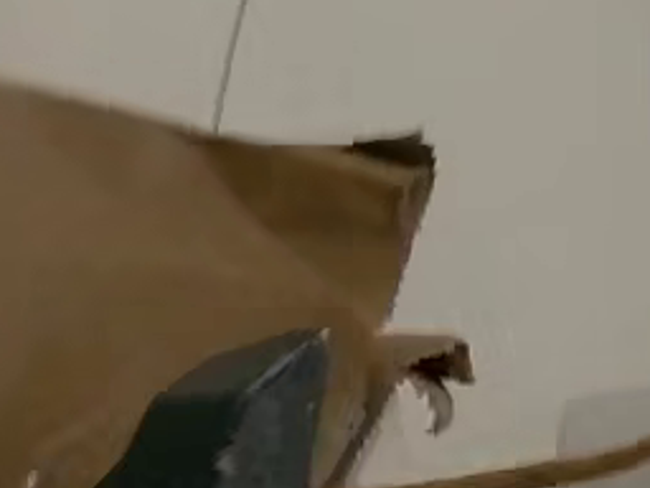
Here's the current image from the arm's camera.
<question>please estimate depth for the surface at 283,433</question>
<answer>8.6 centimetres</answer>
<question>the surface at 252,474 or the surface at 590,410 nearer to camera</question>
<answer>the surface at 252,474</answer>
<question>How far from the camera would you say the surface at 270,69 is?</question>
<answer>36.7 centimetres</answer>
